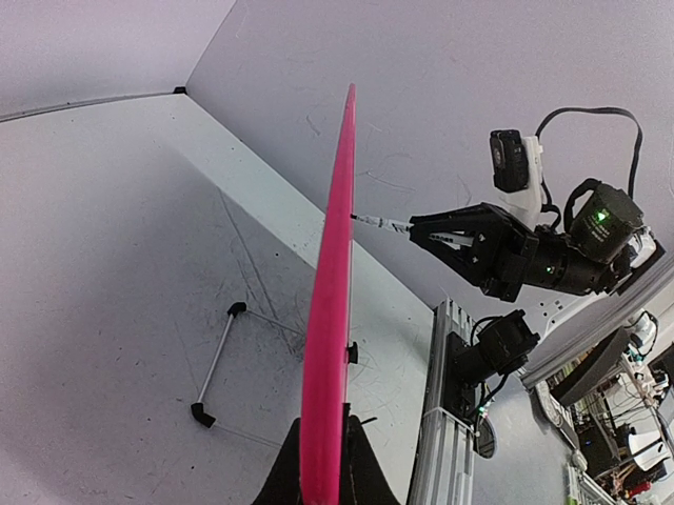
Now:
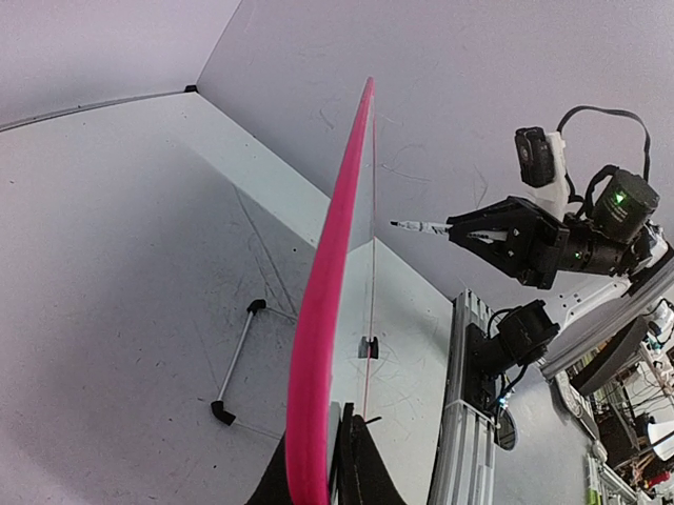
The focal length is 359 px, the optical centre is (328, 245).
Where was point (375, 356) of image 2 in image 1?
[354, 361]
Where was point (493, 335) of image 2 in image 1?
[474, 343]
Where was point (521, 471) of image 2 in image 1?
[500, 479]
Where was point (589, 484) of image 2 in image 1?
[568, 493]
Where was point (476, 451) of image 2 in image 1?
[455, 459]
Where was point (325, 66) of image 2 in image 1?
[314, 73]
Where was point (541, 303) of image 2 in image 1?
[521, 313]
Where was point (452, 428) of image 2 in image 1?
[431, 435]
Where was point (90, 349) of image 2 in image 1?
[70, 346]
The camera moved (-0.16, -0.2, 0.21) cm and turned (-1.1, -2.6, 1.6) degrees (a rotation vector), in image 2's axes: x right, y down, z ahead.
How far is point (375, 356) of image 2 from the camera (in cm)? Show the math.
Match in image 1: (354, 361)
Lens distortion: small
Corrected for the turn = (354, 361) rotated by (1.1, 2.6, -1.6) degrees = (373, 353)
Disparity in y = 353 - 356 = -3 px, too small to triangulate
Depth ≈ 46.2 cm
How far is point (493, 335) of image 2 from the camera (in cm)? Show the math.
Match in image 1: (474, 343)
Lens distortion: too large to triangulate
Depth ≈ 65.9 cm
